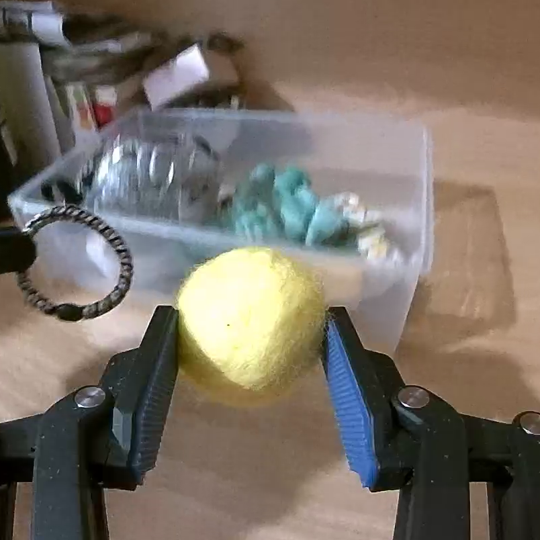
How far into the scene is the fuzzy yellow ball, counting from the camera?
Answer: 4.2 inches, roughly.
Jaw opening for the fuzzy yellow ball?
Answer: Something like 1.6 inches.
